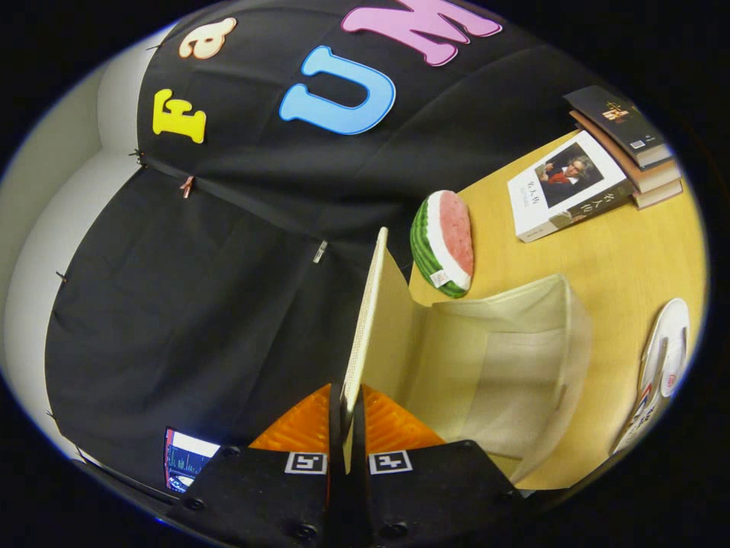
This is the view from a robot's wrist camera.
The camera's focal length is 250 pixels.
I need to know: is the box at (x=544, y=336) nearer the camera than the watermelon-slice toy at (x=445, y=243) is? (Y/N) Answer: Y
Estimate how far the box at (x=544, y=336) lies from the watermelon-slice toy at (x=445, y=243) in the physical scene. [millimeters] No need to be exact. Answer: 301
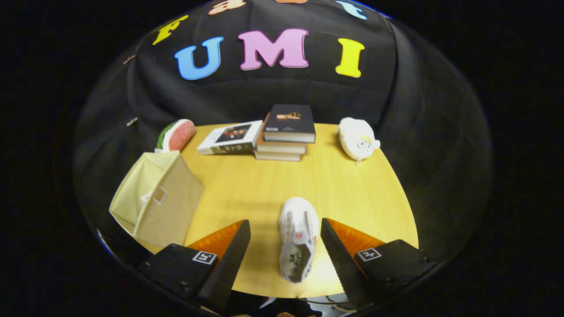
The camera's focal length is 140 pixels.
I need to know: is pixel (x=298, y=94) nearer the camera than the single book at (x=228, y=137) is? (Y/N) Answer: N
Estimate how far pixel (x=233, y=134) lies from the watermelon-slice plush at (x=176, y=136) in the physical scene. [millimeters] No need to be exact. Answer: 299
